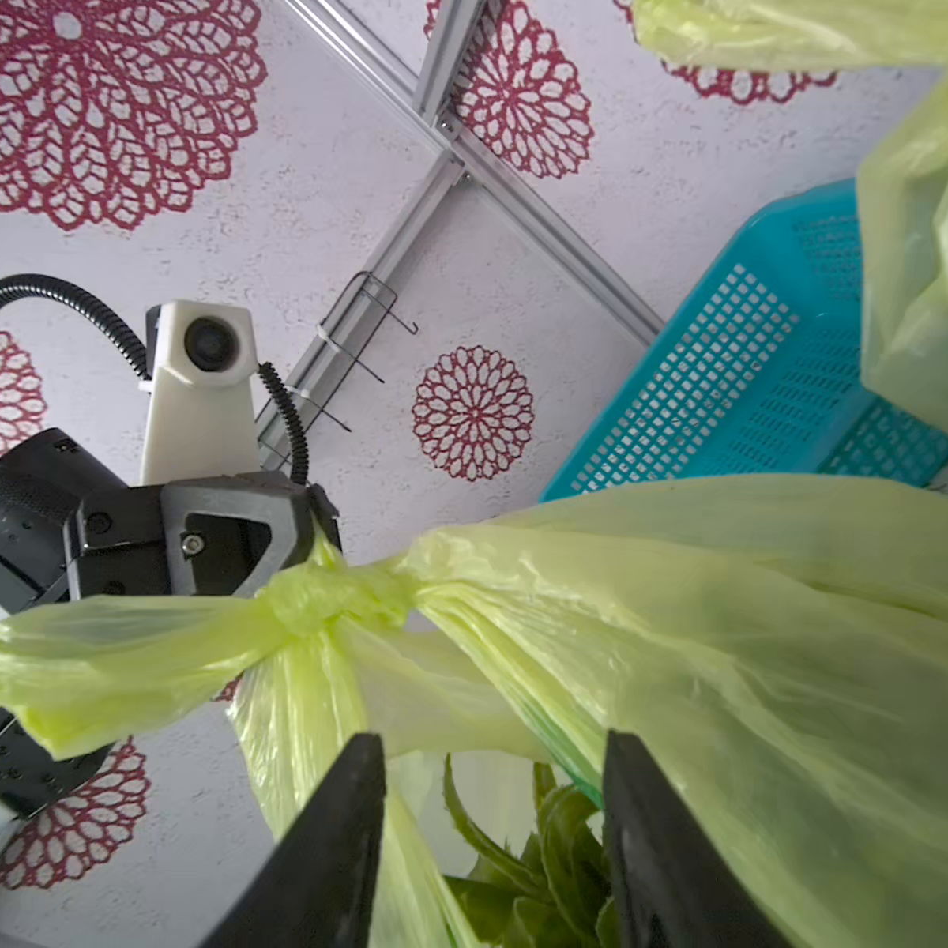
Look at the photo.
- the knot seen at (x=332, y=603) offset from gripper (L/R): 4.4 centimeters left
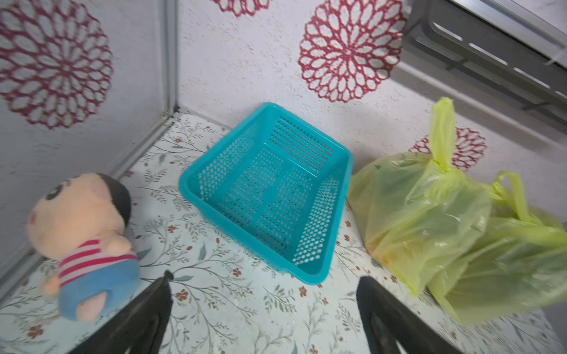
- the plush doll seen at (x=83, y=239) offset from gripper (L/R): 21.8 centimeters left
